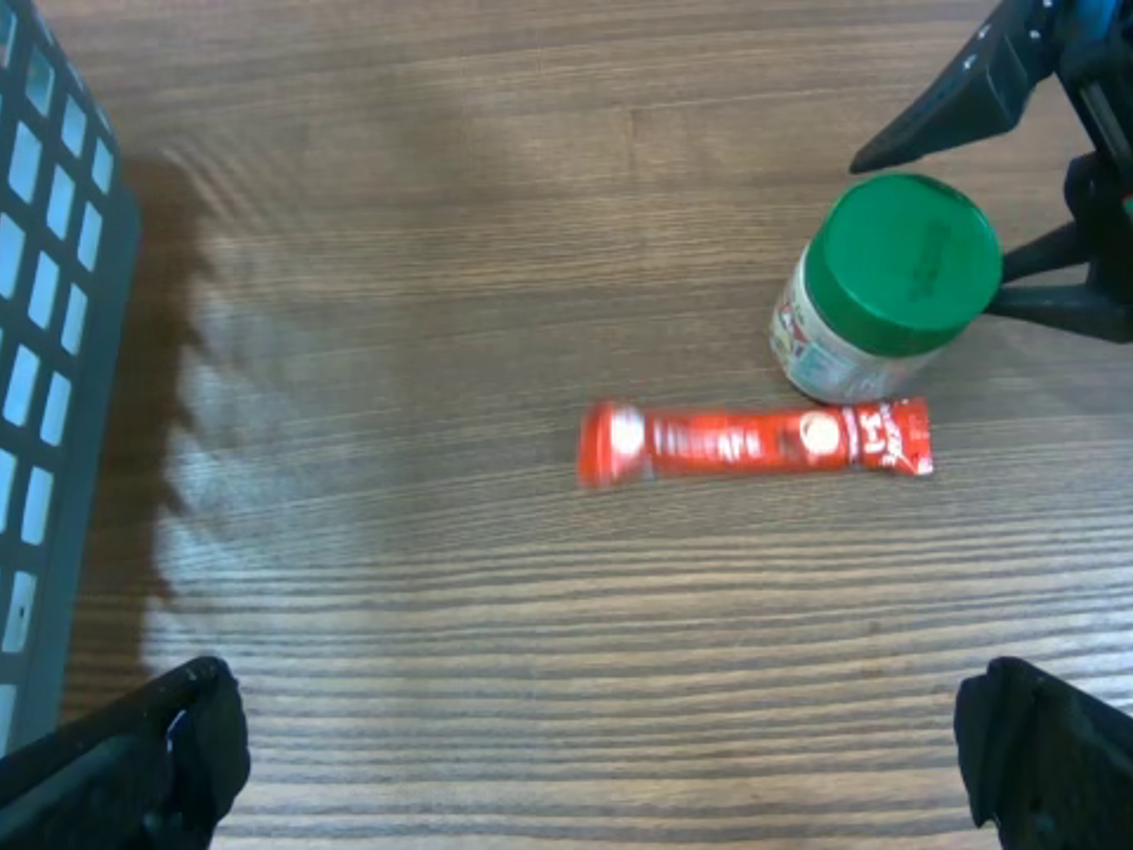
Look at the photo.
> Would the green cap at column 902, row 258 have to move leftward in the picture to reach its centre?
Yes.
> Which side edge of the image, left or right, would the green cap at column 902, row 258 reach first if pushed sideways along the shortest route out?
Right.
